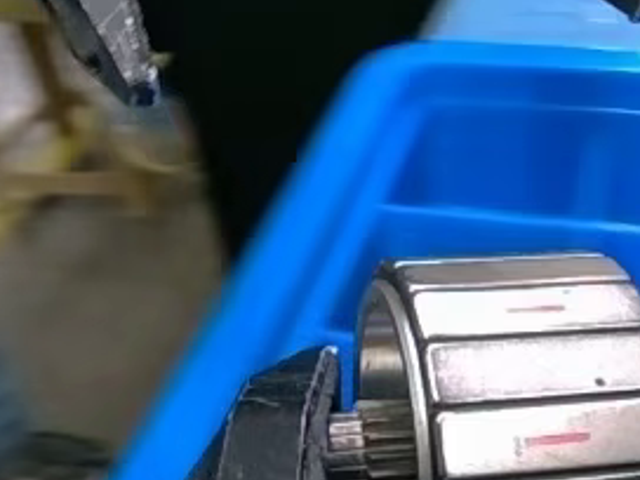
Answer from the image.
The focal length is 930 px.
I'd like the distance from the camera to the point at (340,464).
roughly 8.5 centimetres
